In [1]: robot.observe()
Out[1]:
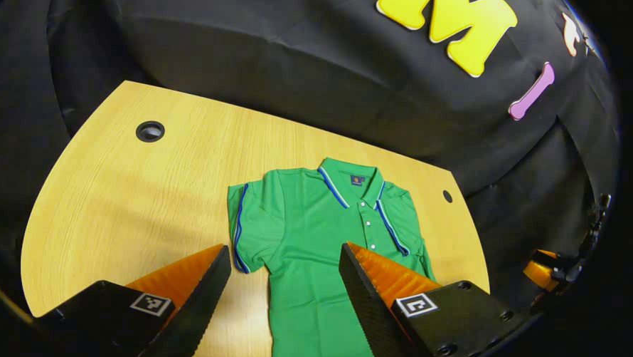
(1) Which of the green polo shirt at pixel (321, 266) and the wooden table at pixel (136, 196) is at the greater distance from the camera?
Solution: the green polo shirt
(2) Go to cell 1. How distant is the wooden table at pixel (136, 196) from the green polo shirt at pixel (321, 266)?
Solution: ~11.2 inches
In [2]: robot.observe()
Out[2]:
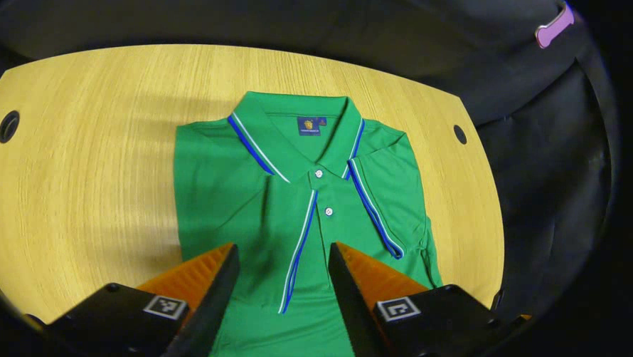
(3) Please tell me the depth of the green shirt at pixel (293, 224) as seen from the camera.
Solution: ~8.3 inches
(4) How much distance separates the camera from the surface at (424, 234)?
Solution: ~10.8 inches
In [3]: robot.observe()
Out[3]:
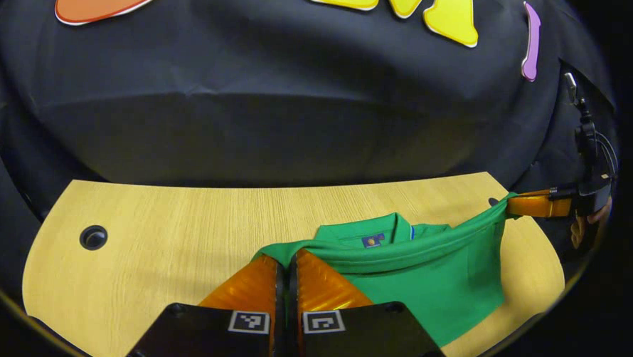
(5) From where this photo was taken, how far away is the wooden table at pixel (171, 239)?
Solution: ~10.0 inches
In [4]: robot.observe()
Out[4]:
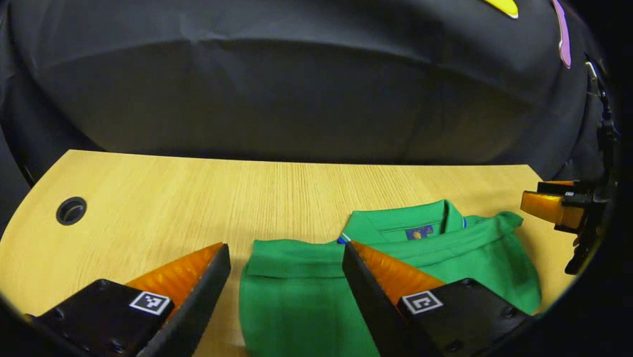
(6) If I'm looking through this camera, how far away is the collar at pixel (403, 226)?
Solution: ~9.3 inches
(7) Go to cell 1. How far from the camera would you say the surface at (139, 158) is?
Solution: ~10.7 inches
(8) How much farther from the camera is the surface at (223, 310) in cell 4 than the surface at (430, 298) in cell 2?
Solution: 2.4 inches
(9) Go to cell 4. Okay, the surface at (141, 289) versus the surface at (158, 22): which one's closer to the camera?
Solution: the surface at (141, 289)
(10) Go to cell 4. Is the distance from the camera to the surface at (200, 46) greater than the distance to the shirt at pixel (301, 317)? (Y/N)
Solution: Y
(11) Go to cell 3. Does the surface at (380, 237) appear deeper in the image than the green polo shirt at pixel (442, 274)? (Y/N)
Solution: Y
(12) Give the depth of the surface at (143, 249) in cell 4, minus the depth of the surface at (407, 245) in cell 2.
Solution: -3.9 inches
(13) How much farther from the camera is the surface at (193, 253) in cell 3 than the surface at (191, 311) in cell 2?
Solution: 7.1 inches
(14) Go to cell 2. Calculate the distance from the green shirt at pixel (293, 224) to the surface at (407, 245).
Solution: ~5.8 inches
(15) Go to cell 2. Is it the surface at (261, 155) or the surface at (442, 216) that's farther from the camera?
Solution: the surface at (442, 216)
